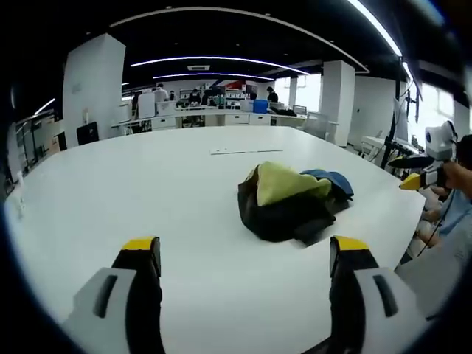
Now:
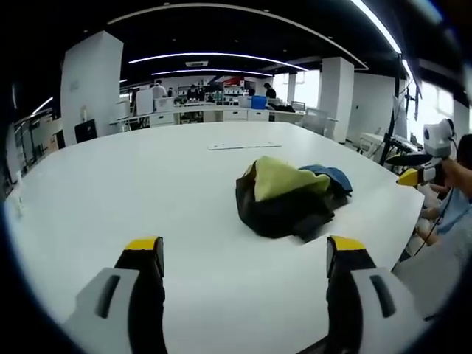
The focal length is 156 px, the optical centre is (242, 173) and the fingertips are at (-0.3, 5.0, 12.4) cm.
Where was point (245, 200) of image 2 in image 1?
[247, 204]
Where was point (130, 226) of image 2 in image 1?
[131, 228]
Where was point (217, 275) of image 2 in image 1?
[217, 277]
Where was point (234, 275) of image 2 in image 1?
[236, 277]
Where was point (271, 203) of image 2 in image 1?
[273, 208]
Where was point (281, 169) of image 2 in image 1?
[283, 174]
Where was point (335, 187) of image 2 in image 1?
[336, 191]
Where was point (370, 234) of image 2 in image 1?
[372, 237]
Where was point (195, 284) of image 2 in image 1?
[195, 285]
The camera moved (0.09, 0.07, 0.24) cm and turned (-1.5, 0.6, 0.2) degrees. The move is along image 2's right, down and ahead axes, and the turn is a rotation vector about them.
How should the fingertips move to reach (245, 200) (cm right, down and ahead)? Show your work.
In image 1: (247, 204)
Lens distortion: small
Without the rotation = (247, 204) rotated by (1.5, -0.6, -0.2) degrees = (245, 200)
Parallax in x = 245 - 245 = 0 px, too small to triangulate
Estimated depth ≈ 25.1 cm
Right of the camera = (x - centre x) · depth / focal length = (245 - 242) · 25.1 / 156 = 0.5 cm
Down from the camera = (y - centre y) · depth / focal length = (200 - 173) · 25.1 / 156 = 4.3 cm
Offset = (right, down, depth) - fingertips = (0.5, 4.3, 25.1) - (-0.3, 5.0, 12.4) = (0.8, -0.7, 12.7) cm
Between the fingers? no
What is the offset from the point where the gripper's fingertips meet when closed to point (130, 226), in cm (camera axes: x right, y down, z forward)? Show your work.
In image 1: (131, 228)
Lens distortion: too large to triangulate
Estimated depth ≈ 20.4 cm
Right of the camera ≈ -19.1 cm
Down from the camera ≈ 9.1 cm
Offset = (right, down, depth) - fingertips = (-19.1, 9.1, 20.4) - (-0.3, 5.0, 12.4) = (-18.8, 4.1, 8.0) cm
Between the fingers? no
